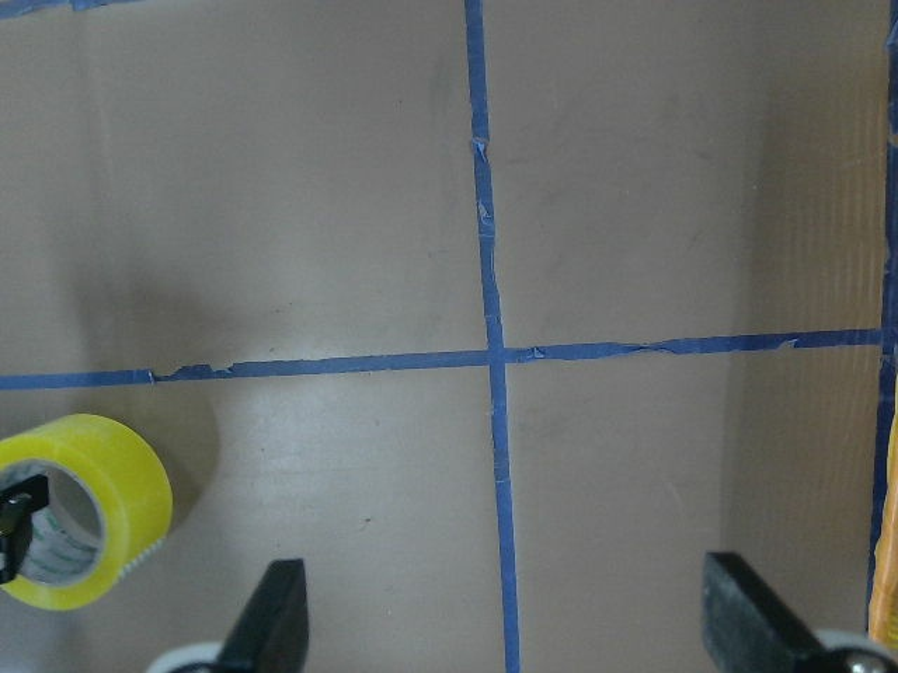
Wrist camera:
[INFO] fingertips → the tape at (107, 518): 30.8 cm
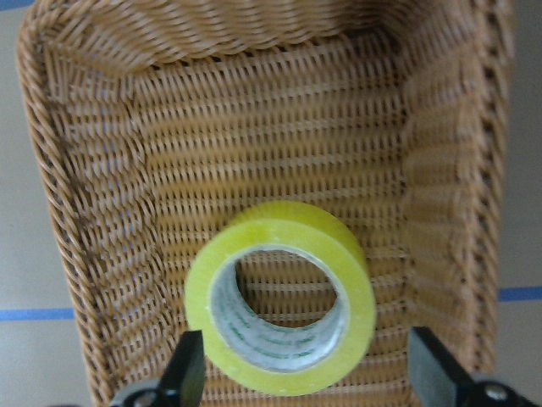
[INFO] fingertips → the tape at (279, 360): 9.6 cm
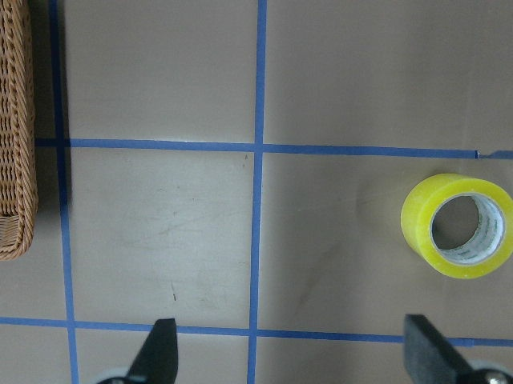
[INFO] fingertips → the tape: 34.6 cm
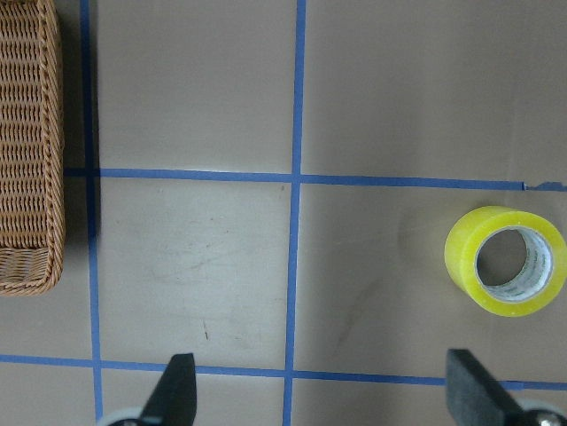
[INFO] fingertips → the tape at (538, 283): 36.9 cm
